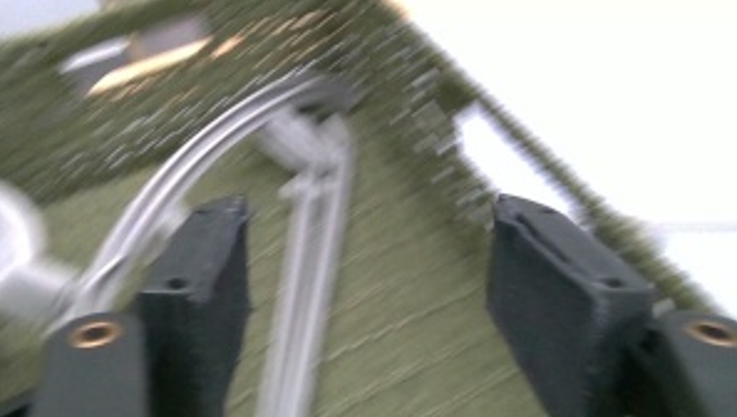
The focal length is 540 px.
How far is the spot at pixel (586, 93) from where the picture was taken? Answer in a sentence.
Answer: The camera is 0.40 m from the spot at pixel (586, 93).
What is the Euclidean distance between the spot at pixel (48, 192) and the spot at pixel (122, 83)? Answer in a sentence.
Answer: That's roughly 0.09 m.
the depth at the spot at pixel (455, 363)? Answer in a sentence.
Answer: I'd estimate 0.27 m.
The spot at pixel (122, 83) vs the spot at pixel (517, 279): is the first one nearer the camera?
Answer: no
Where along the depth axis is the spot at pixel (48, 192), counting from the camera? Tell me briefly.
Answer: 0.33 m or so.
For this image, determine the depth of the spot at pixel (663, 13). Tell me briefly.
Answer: Looks like 0.45 m.
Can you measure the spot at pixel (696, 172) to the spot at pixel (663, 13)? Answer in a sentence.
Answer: I get 0.18 m.
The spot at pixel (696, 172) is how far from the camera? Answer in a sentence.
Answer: That's 0.35 m.
